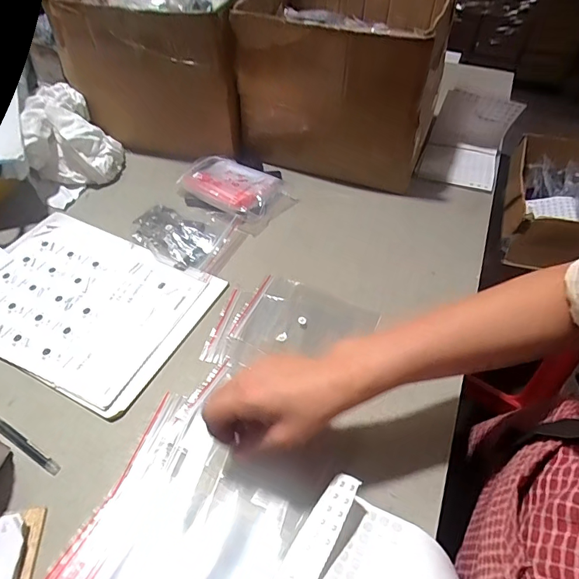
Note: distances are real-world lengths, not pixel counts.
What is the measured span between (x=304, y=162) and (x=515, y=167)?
1.734 feet

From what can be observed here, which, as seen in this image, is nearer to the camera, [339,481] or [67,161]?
[339,481]

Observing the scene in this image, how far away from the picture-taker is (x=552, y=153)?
40.46 inches

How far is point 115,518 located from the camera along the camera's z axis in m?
0.396

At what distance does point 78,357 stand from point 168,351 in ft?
0.342

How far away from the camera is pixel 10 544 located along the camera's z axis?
37.6cm

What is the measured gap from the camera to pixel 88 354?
51.1 cm

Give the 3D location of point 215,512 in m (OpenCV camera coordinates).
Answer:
(-0.069, 0.207, 0.398)

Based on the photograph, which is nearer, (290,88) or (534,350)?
(534,350)

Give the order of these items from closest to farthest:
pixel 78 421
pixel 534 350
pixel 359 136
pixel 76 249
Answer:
pixel 534 350, pixel 78 421, pixel 76 249, pixel 359 136

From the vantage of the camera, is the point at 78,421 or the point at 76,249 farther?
the point at 76,249

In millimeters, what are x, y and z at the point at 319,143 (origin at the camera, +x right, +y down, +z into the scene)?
(54, -263, 771)

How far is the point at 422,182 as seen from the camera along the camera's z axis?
76.7cm

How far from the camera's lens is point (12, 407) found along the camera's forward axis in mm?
466

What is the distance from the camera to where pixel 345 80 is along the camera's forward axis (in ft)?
2.161

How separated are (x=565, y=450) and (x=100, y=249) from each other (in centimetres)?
61.1

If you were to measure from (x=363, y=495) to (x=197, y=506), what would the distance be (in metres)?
0.157

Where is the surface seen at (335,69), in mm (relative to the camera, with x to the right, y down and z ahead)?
(71, -336, 655)

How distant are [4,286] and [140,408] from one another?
28.7 cm

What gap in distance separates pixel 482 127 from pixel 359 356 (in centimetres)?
64.3

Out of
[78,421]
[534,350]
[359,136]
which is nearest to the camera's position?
[534,350]

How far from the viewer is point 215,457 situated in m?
0.430

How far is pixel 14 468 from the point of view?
42.7 centimetres
